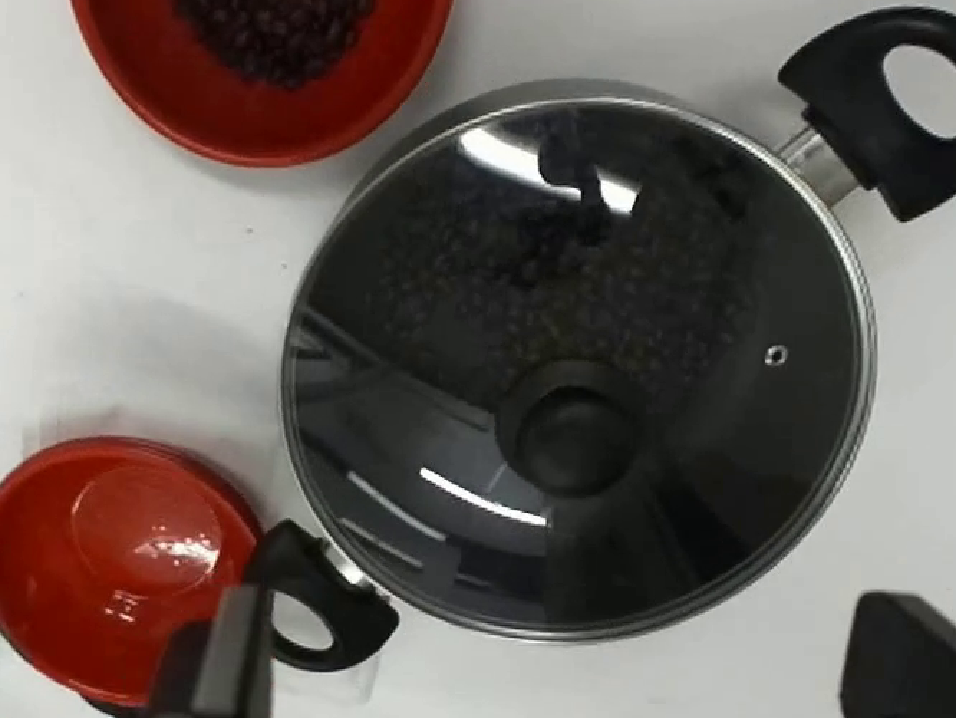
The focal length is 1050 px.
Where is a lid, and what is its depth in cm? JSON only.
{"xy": [672, 507], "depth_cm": 49.8}
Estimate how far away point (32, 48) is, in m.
0.51
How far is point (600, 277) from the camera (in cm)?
47.7
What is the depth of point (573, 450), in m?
0.42
